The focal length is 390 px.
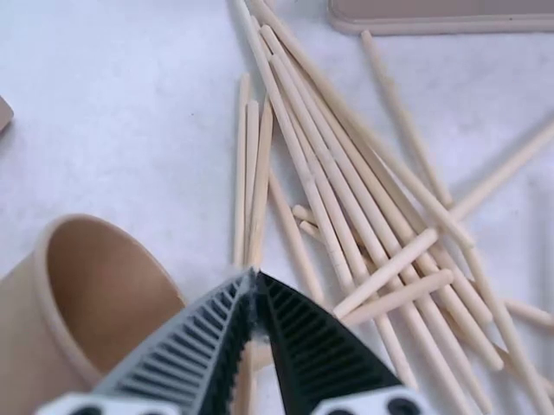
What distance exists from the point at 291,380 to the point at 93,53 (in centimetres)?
21.6

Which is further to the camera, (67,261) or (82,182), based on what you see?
(82,182)

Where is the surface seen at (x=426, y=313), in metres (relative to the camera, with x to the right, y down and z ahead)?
(0.053, 0.038, 0.139)

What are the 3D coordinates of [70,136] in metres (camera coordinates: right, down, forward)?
(-0.108, -0.037, 0.206)

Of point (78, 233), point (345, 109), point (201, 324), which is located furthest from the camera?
point (345, 109)

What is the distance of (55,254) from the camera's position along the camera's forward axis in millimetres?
126

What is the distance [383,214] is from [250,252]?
0.185ft

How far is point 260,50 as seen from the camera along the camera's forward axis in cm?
19.8

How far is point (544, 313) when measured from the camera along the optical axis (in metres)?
0.140

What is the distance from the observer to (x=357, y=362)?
87 millimetres

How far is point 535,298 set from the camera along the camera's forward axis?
0.472 feet

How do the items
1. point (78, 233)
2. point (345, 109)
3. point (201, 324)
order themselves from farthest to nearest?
1. point (345, 109)
2. point (78, 233)
3. point (201, 324)

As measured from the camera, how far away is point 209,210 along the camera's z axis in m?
0.178

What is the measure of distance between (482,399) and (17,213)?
217 mm

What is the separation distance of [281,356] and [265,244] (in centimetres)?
7.6

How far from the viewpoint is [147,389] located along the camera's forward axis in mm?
81

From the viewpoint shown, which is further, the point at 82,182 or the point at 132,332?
the point at 82,182

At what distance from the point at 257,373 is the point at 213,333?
2.22 inches

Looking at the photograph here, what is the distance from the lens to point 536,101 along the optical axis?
17.0 cm

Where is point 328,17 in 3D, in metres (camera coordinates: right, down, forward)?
(0.027, -0.099, 0.206)

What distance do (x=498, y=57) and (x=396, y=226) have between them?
0.098m

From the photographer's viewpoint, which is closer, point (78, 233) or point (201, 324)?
point (201, 324)

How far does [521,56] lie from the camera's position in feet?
0.585
